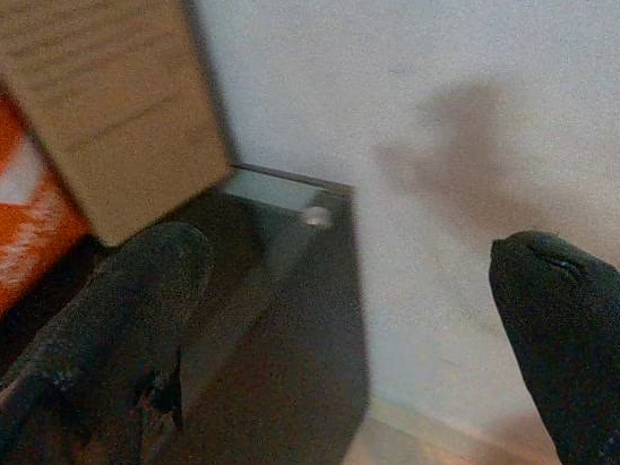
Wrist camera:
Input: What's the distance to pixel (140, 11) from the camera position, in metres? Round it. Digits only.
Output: 0.43
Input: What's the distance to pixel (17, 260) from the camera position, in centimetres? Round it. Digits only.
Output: 43
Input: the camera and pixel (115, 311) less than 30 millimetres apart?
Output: No
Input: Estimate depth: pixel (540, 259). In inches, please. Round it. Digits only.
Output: 3
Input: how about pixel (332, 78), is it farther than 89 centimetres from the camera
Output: No
